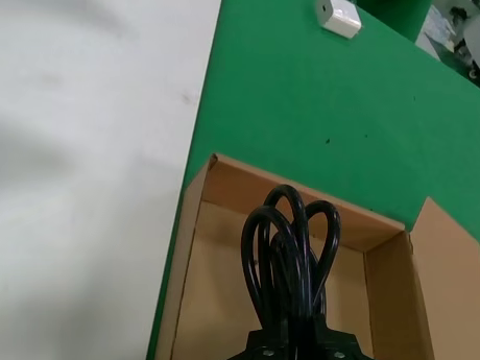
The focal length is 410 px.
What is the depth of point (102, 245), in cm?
24.7
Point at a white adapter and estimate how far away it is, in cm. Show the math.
Pixel: (336, 14)
Opposite edges: (316, 4), (361, 26)
Size in the image = sqrt((361 - 316)^2 + (26 - 4)^2) = 50 px
True size ≈ 6.6 cm
Depth = focal length * true size / size in the image = 410 * 6.6 / 50 = 54.1 cm
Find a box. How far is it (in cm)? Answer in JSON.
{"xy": [406, 291], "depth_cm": 30.6}
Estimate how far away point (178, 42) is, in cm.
37.5
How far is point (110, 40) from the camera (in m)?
0.332
